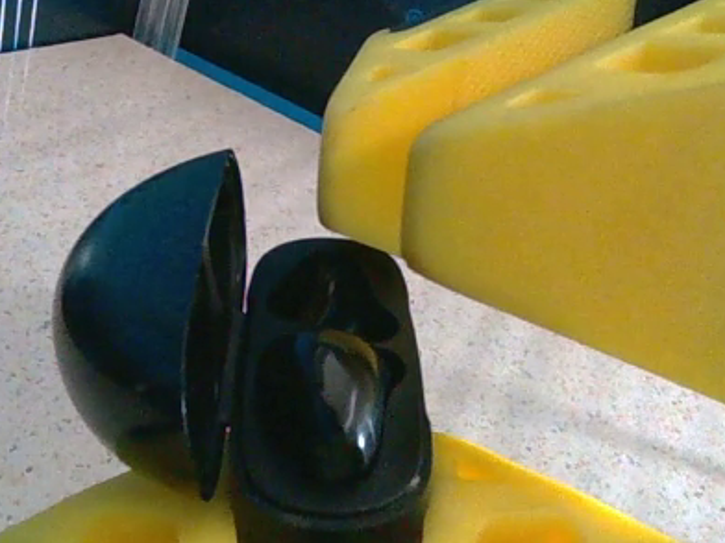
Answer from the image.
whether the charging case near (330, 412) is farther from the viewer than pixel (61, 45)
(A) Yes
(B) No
(B) No
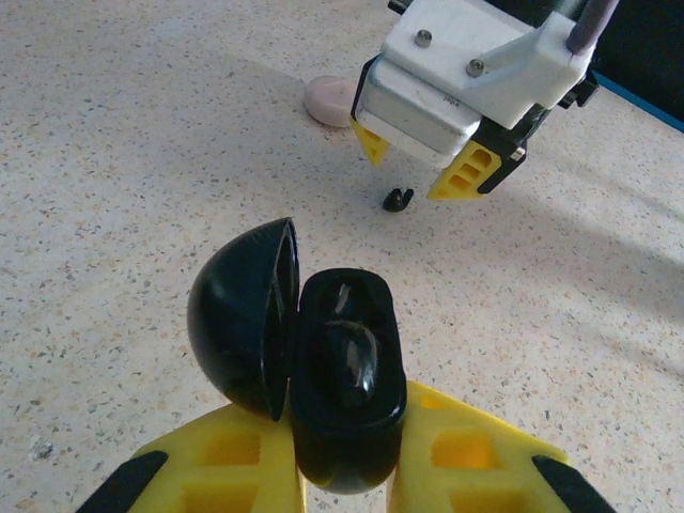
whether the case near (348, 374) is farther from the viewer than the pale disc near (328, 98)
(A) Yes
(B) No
(B) No
